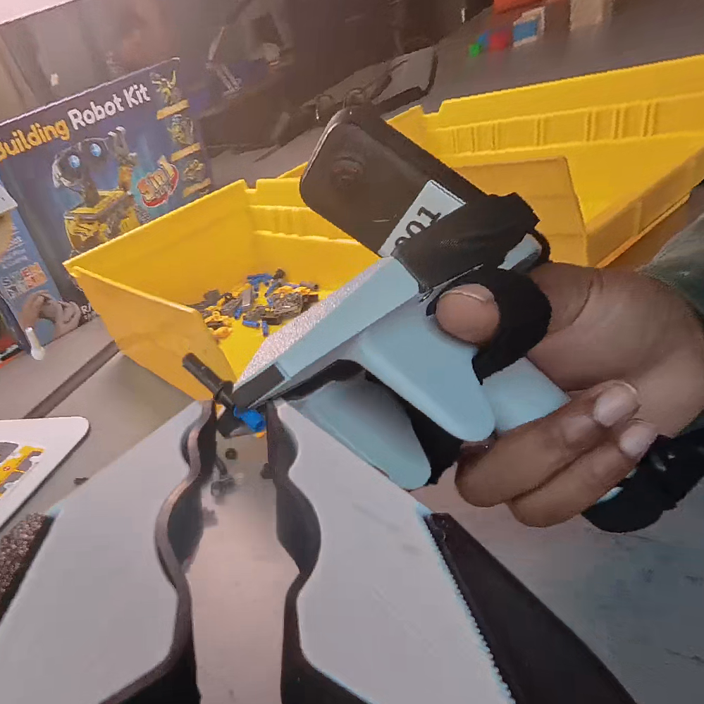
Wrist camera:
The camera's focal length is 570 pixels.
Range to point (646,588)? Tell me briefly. I'd say 9.2 inches.
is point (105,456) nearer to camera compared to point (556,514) No
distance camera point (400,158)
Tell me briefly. About 10.5 inches.
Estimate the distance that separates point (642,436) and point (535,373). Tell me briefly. The distance is about 1.6 inches.
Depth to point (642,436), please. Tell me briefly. That's 8.1 inches.
